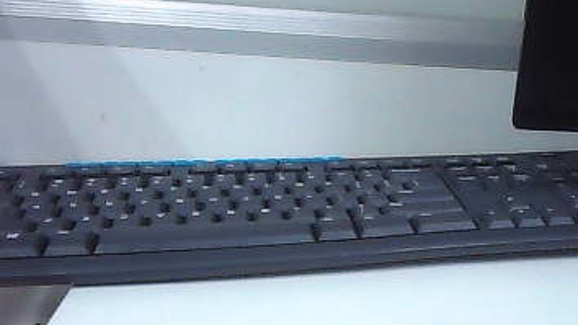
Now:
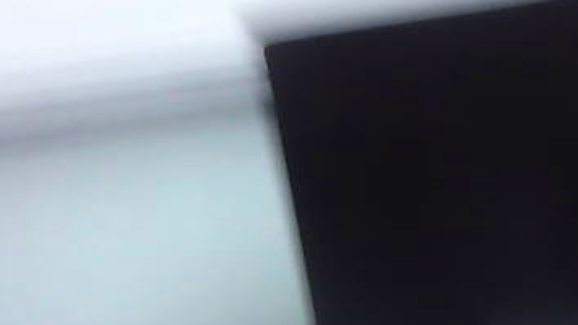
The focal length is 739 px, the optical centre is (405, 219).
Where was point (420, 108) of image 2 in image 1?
out of view
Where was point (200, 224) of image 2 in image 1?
out of view
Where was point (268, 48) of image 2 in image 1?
out of view
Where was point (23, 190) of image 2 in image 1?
out of view
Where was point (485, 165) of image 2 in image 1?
out of view
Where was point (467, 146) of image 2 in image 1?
out of view
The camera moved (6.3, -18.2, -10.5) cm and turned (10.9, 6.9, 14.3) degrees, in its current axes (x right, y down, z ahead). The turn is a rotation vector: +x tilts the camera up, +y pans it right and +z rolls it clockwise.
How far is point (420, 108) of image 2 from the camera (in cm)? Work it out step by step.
Same point in image 1: out of view, so can't triangulate
Depth ≈ 49.2 cm
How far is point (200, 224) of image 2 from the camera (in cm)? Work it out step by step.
Same point in image 1: out of view, so can't triangulate
Depth ≈ 69.1 cm
